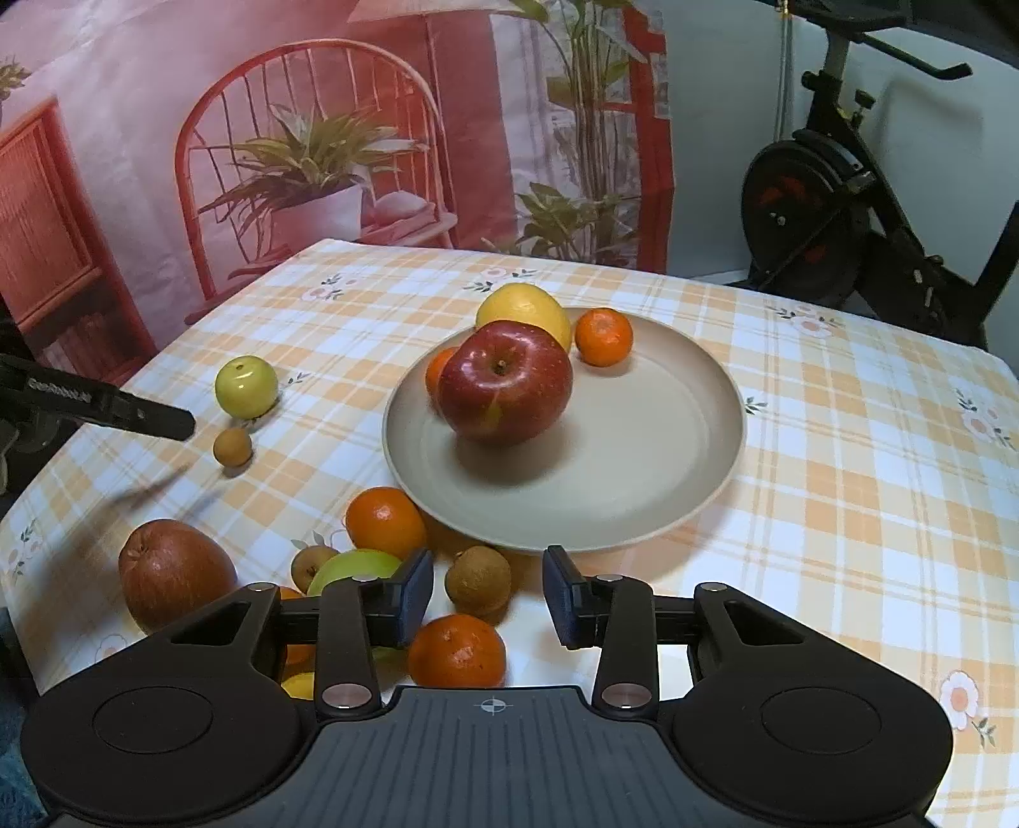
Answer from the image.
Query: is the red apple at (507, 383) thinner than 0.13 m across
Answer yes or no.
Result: yes
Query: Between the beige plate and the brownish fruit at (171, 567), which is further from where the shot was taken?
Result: the beige plate
